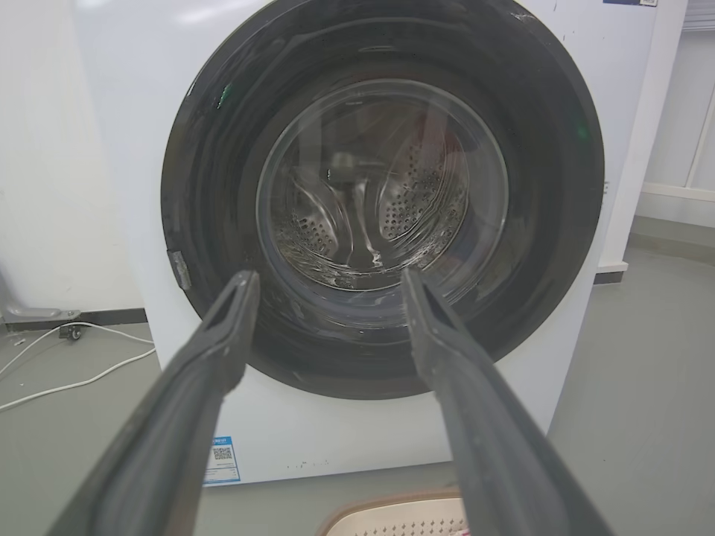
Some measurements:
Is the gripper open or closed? It is open.
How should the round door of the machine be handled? Pull it gently by its edge and let it swing on its hinge without forcing it or knocking the glass.
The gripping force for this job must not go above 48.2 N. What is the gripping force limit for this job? The gripping force limit is 48.2 N.
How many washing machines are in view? There is one washing machine.
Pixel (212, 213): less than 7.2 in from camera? No
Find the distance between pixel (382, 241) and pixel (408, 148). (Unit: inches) 5.3 in
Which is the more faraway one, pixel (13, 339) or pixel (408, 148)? Pixel (13, 339)
